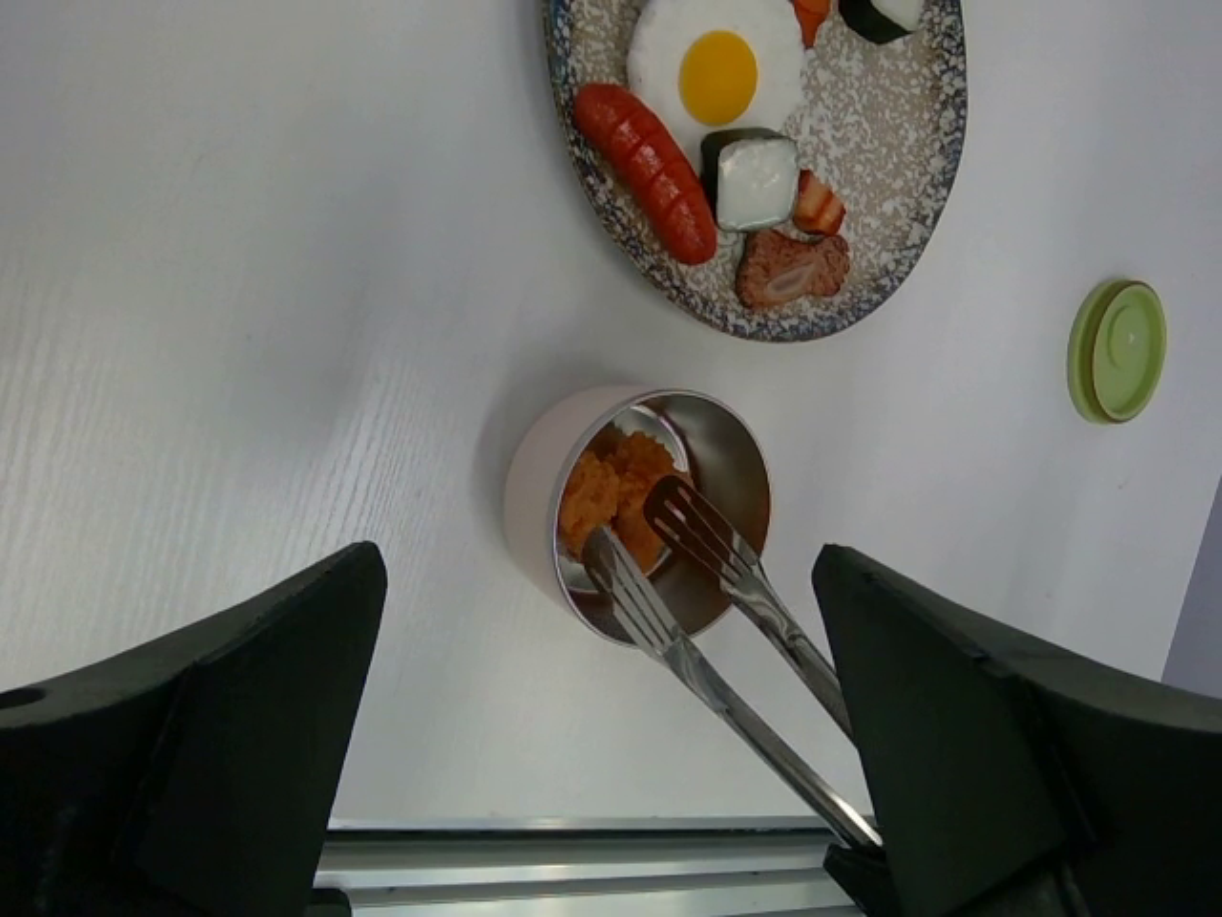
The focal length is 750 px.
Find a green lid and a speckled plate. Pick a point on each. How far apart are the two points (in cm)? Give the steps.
Green lid: pixel (1131, 342), depth ≈ 58.2 cm
Speckled plate: pixel (881, 125), depth ≈ 42.4 cm
Offset in the image plane ≈ 27.4 cm
Depth offset = 58.2 - 42.4 = 15.8 cm
Straight-line distance = sqrt(offset in the image plane^2 + depth offset^2) = sqrt(27.4^2 + 15.8^2) = 31.6 cm
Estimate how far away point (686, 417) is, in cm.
36.1
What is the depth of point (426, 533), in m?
0.336
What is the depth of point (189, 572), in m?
0.292
